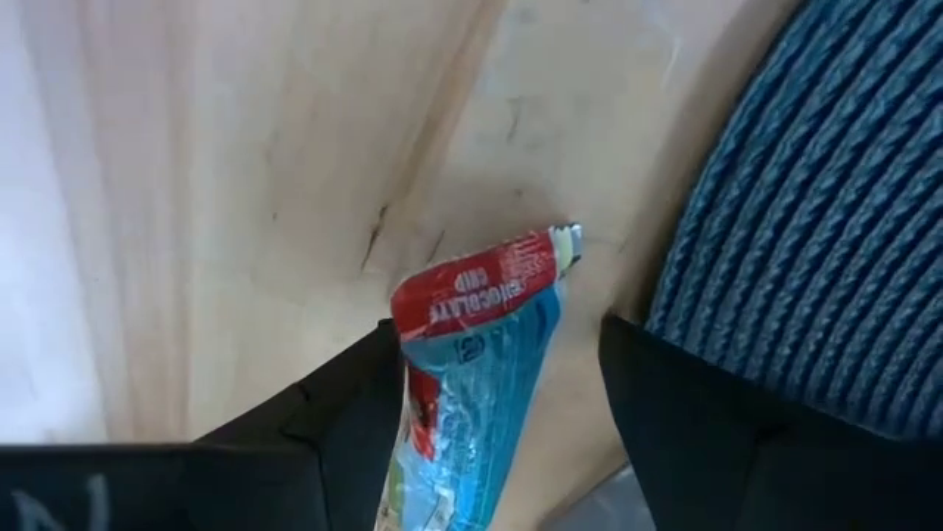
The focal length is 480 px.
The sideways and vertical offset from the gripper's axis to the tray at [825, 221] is 5.1 centimetres right and 3.3 centimetres up.
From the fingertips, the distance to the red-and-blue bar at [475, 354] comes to 2.8 centimetres.
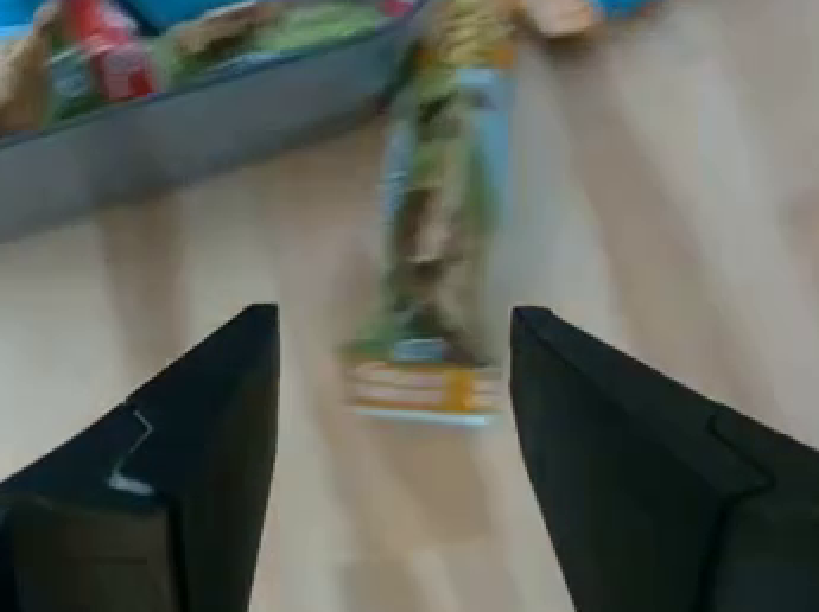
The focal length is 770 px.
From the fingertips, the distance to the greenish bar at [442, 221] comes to 7.7 centimetres.
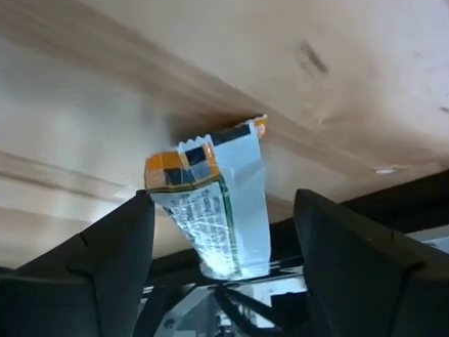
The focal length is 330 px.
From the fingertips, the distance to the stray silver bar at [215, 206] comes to 0.7 centimetres.
